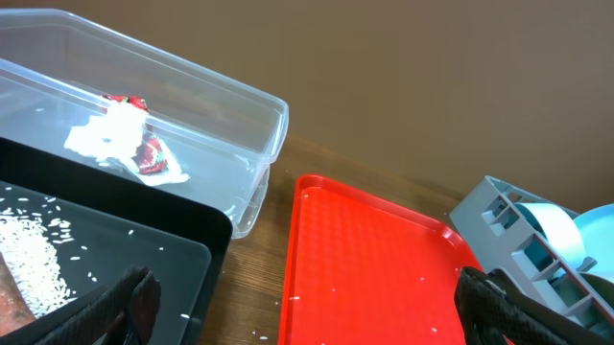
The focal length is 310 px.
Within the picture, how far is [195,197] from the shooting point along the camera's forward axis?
0.346m

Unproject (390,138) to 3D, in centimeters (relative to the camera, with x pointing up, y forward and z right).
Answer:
(7.1, 63.4, 17.0)

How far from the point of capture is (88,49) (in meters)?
0.402

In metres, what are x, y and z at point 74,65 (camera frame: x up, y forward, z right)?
(0.144, 0.411, -0.311)

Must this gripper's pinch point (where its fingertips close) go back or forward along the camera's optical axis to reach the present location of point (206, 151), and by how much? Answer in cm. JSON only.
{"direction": "forward", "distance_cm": 19.1}

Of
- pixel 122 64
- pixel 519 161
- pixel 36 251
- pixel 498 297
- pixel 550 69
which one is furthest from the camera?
pixel 519 161

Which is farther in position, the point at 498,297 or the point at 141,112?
the point at 141,112

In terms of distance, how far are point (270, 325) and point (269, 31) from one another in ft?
1.515

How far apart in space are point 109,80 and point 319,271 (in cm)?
37.6

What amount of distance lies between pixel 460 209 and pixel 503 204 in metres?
0.087

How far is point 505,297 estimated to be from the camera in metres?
0.072

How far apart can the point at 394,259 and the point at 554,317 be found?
0.364m

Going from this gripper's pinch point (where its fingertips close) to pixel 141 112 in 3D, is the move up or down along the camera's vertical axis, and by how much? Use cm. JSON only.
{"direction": "up", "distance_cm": 8.7}

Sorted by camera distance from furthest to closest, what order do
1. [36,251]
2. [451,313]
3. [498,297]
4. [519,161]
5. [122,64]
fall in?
[519,161]
[122,64]
[451,313]
[36,251]
[498,297]

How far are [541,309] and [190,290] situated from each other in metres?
0.255

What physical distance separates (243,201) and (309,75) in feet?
1.006

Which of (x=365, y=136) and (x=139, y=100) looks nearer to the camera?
(x=139, y=100)

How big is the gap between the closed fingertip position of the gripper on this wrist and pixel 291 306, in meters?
0.214

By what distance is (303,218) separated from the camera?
404 mm

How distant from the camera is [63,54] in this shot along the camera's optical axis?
0.403 metres

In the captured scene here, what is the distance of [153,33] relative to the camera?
53.3 centimetres

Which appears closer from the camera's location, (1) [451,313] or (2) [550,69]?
(1) [451,313]

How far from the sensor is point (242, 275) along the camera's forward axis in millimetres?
299

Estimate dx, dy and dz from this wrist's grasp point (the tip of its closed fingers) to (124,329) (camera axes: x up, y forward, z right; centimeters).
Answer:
(-0.8, -1.4, -4.8)

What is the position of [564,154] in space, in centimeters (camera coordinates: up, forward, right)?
(4.0, 65.4, 54.7)

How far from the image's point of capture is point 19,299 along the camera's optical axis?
8.05 inches

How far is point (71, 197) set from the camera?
0.928 ft
